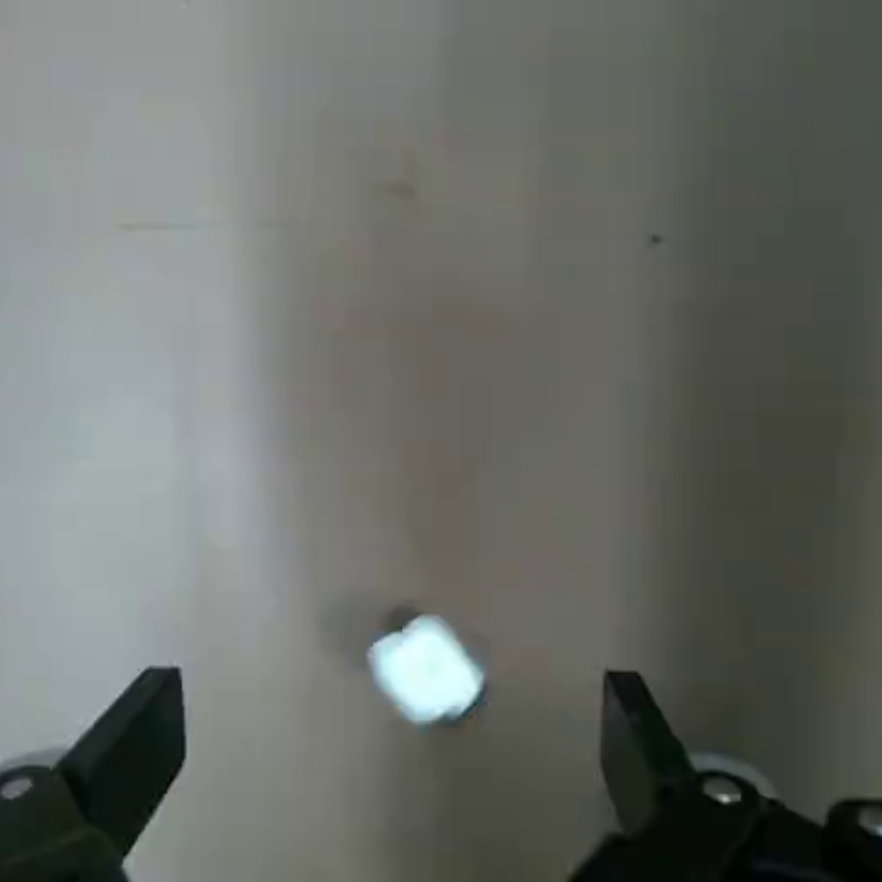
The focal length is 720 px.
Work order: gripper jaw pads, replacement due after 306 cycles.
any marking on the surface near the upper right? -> Yes, there's a small dark speck there.
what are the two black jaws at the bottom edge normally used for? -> They're used to grip and pick up objects.
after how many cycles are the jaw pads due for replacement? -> They're due after 306 cycles.
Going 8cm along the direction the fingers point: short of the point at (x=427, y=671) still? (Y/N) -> Y
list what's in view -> A small pale bluish-white blocky object, two black gripper jaws, and a greyish-beige surface.
